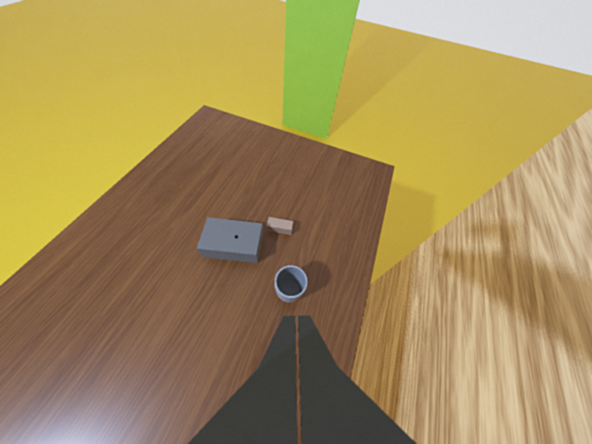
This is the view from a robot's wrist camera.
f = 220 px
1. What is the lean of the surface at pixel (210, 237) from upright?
~90°.
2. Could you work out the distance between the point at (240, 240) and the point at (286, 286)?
~4.6 inches.
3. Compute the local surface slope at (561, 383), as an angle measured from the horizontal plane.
~90°.
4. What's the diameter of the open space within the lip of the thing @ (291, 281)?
~1.8 inches.
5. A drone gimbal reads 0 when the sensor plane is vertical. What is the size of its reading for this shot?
~58°.
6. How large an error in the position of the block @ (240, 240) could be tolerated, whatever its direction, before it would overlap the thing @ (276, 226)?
~0.4 inches.
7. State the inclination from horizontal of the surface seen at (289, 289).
~0°.
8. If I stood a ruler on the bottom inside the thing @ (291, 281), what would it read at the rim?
~2.1 inches.
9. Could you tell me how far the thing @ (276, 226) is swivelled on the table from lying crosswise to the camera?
~9°.
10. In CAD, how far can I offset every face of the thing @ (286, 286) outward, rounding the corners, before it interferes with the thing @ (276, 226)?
~3.5 inches.
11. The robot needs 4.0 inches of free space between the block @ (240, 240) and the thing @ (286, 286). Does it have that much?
No.
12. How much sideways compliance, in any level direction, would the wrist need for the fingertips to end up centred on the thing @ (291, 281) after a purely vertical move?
~3.6 inches.
